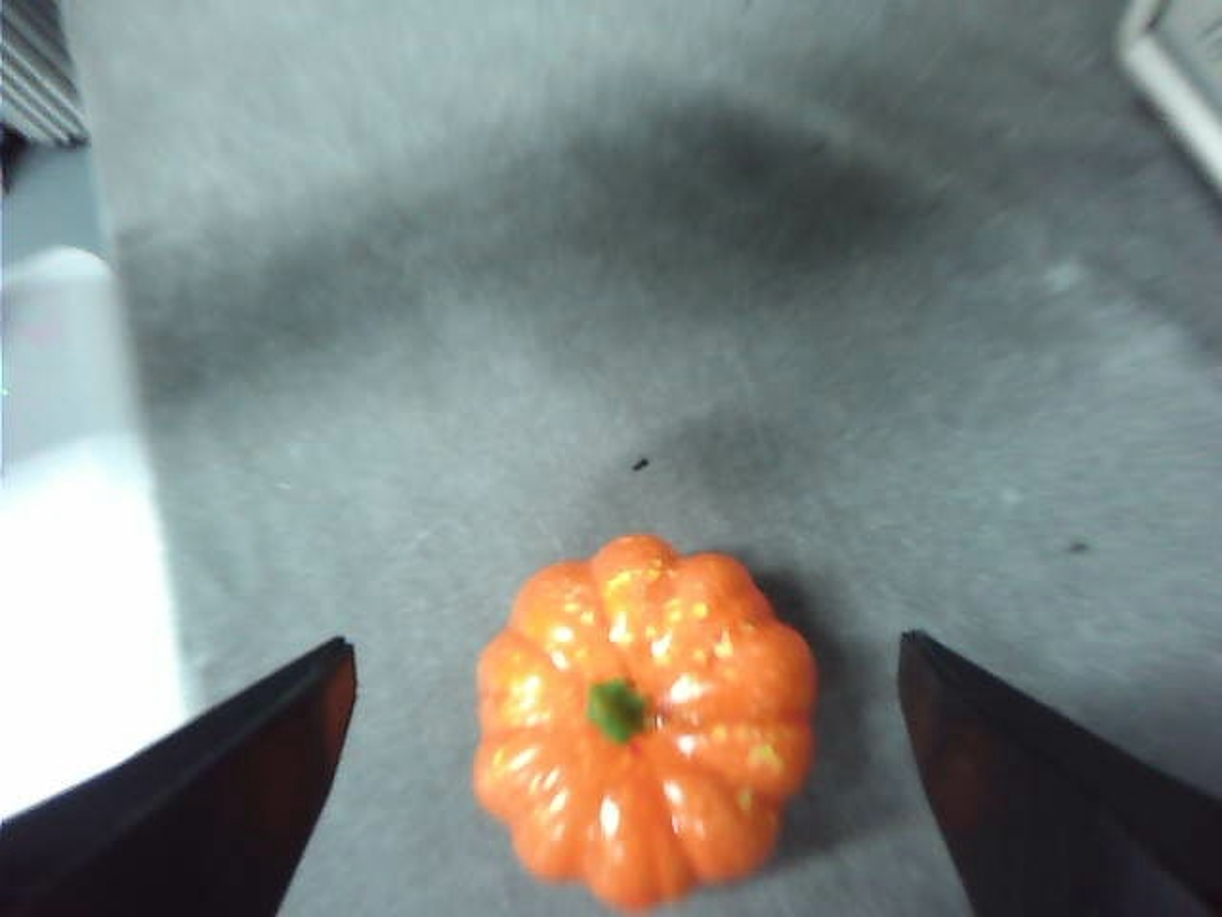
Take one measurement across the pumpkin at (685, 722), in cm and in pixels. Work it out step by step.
Real size ≈ 7.5 cm
Endpoints: (480, 714), (812, 728)
Size in the image = √((812 − 480)² + (728 − 714)²) = 332 px
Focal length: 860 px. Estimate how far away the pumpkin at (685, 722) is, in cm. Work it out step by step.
Depth = focal length × real size ÷ size in the image = 860 × 7.5 ÷ 332 = 19.4 cm
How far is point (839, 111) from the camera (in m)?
0.288
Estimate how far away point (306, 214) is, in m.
0.312
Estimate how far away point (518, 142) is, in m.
0.307
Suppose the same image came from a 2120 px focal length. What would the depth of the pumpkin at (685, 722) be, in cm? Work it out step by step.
Depth = focal length × real size ÷ size in the image = 2120 × 7.5 ÷ 332 = 47.9 cm
